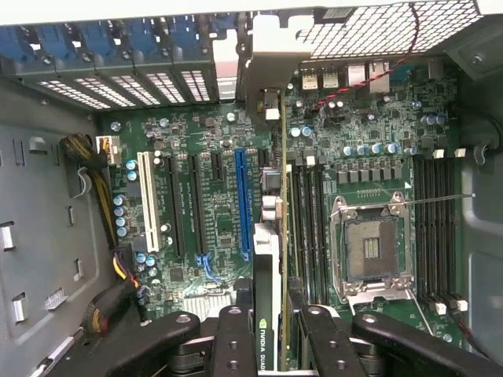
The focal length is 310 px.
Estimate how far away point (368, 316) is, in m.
0.101
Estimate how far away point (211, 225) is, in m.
0.279
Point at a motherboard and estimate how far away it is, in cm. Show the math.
Pixel: (196, 169)
Endpoints: (114, 203), (456, 205)
Span in the image = sqrt((456 - 114)^2 + (205 - 203)^2) = 342 px
Actual span: about 31.2 cm
Depth = focal length * actual span / span in the image = 310 * 31.2 / 342 = 28.3 cm
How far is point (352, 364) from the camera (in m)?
0.074
